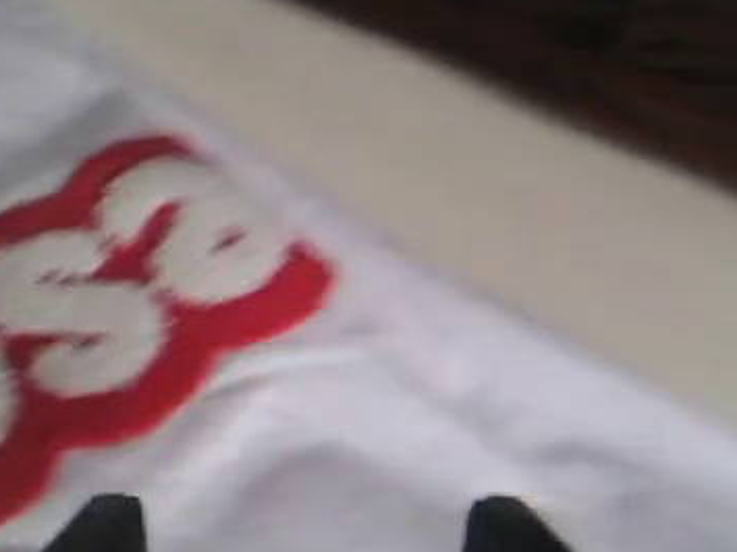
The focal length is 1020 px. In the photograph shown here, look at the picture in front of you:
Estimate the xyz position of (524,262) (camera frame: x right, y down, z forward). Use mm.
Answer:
(42, -4, 279)

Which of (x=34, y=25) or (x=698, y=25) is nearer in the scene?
(x=698, y=25)

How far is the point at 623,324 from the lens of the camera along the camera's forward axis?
0.890 feet

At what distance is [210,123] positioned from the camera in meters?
0.299

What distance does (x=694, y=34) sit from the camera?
0.816 ft

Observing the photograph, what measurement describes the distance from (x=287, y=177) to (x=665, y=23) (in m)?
0.107

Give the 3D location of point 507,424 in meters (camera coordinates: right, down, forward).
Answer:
(0.035, 0.037, 0.261)

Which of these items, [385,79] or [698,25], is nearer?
[698,25]

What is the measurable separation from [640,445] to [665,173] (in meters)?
0.078

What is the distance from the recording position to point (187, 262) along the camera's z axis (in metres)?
0.262

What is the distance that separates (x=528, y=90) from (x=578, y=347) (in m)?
0.079

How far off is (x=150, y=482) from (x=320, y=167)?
0.102 meters

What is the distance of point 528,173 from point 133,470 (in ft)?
0.442

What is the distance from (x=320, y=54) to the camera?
308 mm

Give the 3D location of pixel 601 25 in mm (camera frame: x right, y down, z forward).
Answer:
(58, -63, 264)

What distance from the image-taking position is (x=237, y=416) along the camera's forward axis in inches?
10.13

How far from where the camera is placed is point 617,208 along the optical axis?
0.935 ft

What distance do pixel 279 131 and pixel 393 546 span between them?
0.123 m

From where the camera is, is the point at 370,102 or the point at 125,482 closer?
the point at 125,482

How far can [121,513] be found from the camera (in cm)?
10.7

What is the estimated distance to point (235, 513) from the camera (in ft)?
0.813
